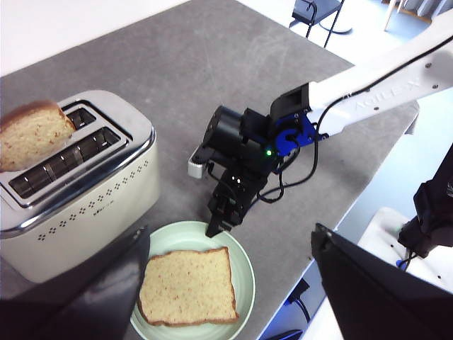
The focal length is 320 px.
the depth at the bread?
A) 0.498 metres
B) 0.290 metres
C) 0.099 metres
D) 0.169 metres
A

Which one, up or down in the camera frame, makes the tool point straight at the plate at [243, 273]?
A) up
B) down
B

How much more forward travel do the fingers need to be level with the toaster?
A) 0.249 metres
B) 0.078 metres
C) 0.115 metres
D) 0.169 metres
A

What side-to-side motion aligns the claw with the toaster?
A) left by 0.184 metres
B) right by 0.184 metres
A

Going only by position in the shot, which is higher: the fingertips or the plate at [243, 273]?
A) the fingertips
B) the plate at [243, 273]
A

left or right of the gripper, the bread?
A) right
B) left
B

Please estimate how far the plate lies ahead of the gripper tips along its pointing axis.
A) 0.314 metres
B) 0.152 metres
A

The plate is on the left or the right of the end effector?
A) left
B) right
B

